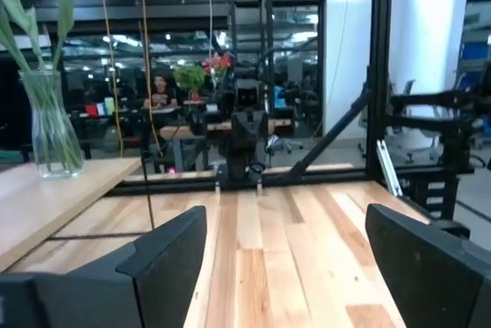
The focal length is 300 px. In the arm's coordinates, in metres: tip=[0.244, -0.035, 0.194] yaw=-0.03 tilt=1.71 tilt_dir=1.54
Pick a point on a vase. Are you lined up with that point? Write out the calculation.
Vase: pixel (58, 159)
Going straight down, the gripper lands: below the image
Error right in the image ≈ -0.301 m
Error up in the image ≈ 0.299 m
Image right, in the arm's axes = (cos(yaw), sin(yaw)) = (cos(-0.03), sin(-0.03)) = (1.000, -0.030)
Image up, in the arm's axes = (-sin(yaw), cos(yaw)) = (0.030, 1.000)
Move = error right × image right + error up × image up = -0.301 × (1.000, -0.030) + 0.299 × (0.030, 1.000) = (-0.292, 0.308) m
Target = tip + move = (0.244, -0.035) + (-0.292, 0.308) = (-0.048, 0.273) m
Length of the move = √((-0.292)² + 0.308²) = 0.424 m
Lined up (within 0.02 m)? 0.424 ≥ 0.02, so no
